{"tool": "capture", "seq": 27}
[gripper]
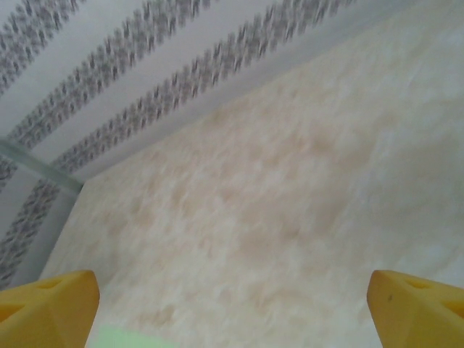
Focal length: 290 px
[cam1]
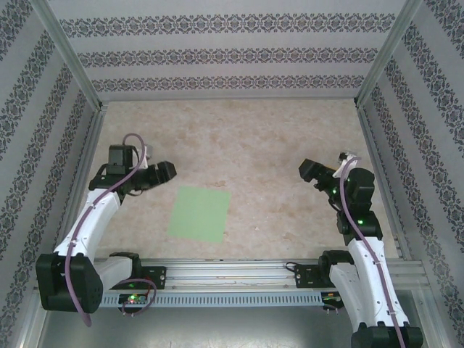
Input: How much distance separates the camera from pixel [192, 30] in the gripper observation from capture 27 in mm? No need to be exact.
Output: about 537 millimetres
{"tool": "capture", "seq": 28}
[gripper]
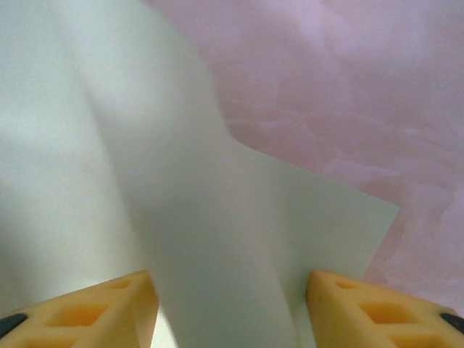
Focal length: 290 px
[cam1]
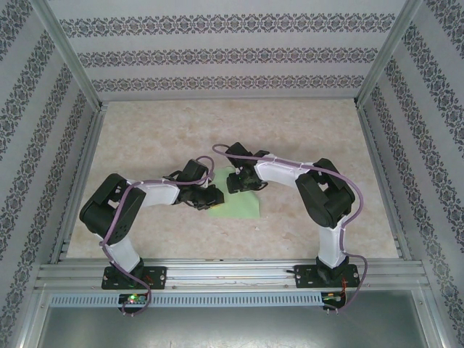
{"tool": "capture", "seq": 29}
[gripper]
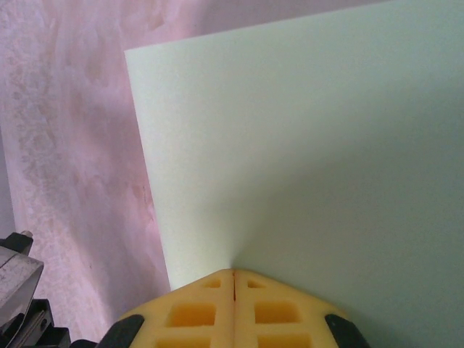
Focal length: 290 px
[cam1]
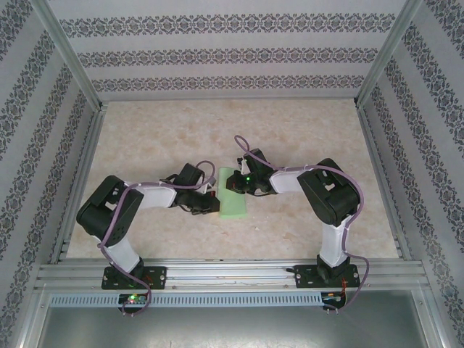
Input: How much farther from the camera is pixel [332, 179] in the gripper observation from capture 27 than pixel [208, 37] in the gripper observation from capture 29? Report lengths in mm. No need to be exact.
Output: 267 millimetres
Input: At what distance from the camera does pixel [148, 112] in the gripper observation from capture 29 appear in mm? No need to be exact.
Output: about 108 millimetres
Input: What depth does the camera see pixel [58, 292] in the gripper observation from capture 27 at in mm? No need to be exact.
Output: about 74 millimetres
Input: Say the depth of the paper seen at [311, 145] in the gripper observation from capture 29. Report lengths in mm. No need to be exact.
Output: about 70 millimetres
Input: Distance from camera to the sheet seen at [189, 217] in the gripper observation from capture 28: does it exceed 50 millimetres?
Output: yes
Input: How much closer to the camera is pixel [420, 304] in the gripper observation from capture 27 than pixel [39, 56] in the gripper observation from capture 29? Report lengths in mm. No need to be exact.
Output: 164 millimetres
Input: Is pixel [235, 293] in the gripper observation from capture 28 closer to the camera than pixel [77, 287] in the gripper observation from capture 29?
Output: yes
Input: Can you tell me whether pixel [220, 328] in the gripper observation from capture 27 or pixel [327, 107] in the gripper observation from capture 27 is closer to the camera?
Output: pixel [220, 328] in the gripper observation from capture 27
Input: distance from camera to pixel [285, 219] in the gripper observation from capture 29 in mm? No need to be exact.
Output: about 76 millimetres
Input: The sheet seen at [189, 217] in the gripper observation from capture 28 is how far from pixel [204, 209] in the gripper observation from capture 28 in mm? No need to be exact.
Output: about 5 millimetres
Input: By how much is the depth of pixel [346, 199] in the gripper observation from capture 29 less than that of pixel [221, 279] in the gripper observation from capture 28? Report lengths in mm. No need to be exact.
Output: 23 millimetres
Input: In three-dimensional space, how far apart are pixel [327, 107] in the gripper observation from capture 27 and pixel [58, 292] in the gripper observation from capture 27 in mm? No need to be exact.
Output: about 422 millimetres
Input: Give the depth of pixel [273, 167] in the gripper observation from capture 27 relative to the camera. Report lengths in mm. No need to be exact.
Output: about 428 millimetres
